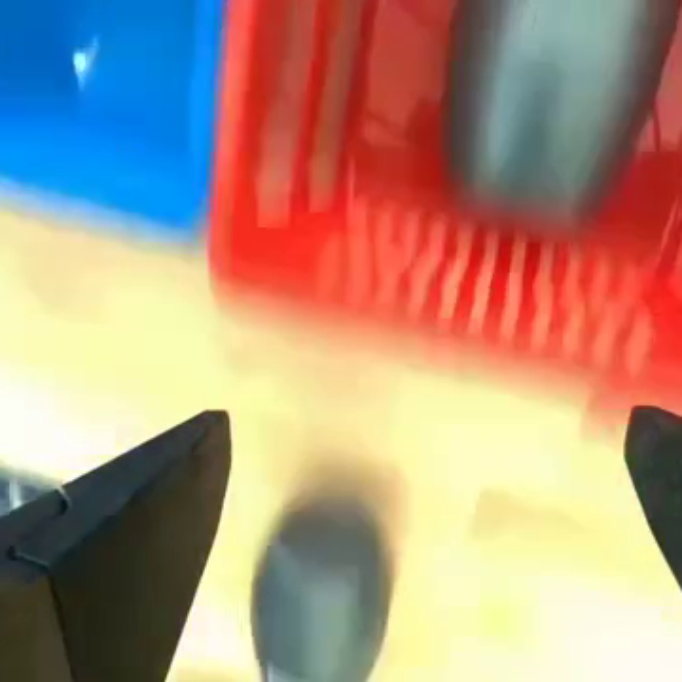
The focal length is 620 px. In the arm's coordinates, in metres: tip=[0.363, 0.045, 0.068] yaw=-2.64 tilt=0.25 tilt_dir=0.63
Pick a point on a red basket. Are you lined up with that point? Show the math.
Red basket: at (664, 304)
Going straight down, the gripper lands at: (487, 308)
Gap right in the image ≈ 0.045 m
Gap up in the image ≈ 0.006 m
Image right, in the arm's axes = (cos(yaw), sin(yaw)) = (cos(-2.64), sin(-2.64)) = (-0.877, -0.481)
Image up, in the arm's axes = (-sin(yaw), cos(yaw)) = (0.481, -0.877)
Move = gap right · image right + gap up · image up = 0.045 · (-0.877, -0.481) + 0.006 · (0.481, -0.877) = (-0.037, -0.027) m
Goal = tip + move = (0.363, 0.045) + (-0.037, -0.027) = (0.326, 0.018) m
Length of the move = √((-0.037)² + (-0.027)²) = 0.046 m
Lined up (within 0.02 m)? 0.046 ≥ 0.02, so no
